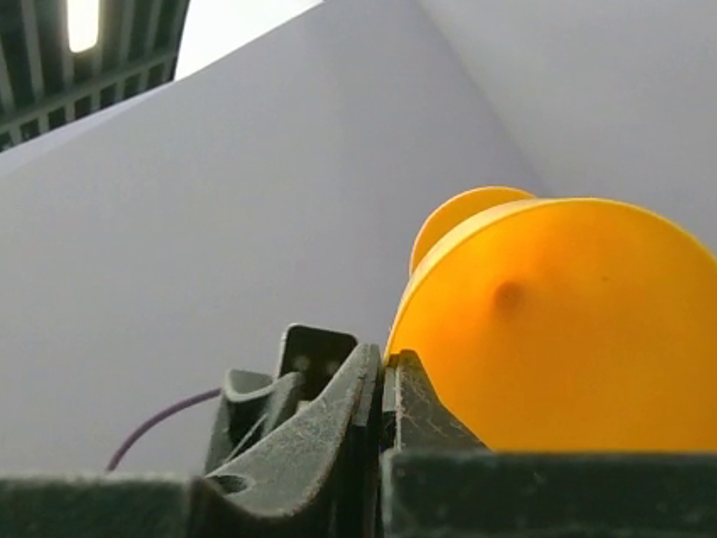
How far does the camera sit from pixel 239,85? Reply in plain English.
In this image, the depth of pixel 239,85 is roughly 888 millimeters.

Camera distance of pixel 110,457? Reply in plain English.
Pixel 110,457 lies at roughly 770 millimeters from the camera.

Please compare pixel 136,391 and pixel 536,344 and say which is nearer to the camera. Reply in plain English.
Comparing how far pixel 136,391 and pixel 536,344 are from the camera, the nearer is pixel 536,344.

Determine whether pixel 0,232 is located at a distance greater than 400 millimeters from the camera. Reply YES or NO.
YES

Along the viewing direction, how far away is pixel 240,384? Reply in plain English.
The estimated depth of pixel 240,384 from the camera is 317 millimeters.

